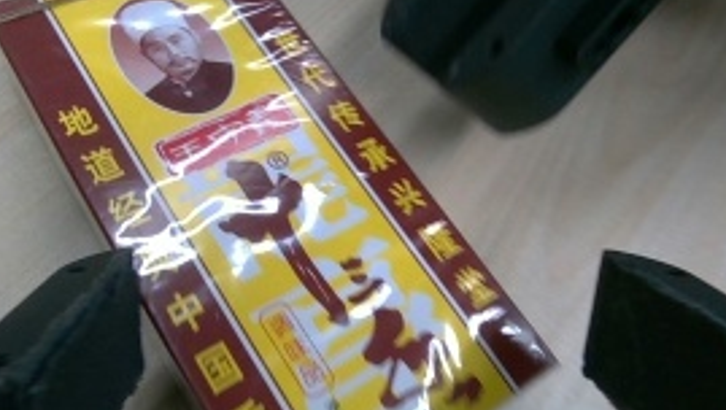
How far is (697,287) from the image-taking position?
0.265ft

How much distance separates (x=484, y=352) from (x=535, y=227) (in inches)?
2.18

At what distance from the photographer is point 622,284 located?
8.7 centimetres

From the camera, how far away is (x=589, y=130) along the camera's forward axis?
17.2 centimetres

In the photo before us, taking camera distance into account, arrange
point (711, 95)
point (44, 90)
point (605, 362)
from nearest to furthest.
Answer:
point (605, 362) → point (44, 90) → point (711, 95)

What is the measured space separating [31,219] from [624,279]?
11.4 centimetres

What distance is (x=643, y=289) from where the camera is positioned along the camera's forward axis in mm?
84

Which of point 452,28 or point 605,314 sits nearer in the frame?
point 605,314

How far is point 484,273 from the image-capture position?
11.3cm

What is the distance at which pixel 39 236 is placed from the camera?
0.391 feet

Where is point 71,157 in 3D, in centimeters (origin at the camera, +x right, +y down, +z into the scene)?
(-5.4, -0.9, 10.5)

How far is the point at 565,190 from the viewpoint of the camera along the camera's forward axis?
16.0 centimetres

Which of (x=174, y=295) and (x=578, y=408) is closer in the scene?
(x=174, y=295)

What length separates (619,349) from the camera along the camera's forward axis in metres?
0.088

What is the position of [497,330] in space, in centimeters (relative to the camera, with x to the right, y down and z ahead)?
(2.4, 2.3, 10.7)

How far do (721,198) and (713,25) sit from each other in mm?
71

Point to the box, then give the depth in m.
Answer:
(282, 246), 0.106 m
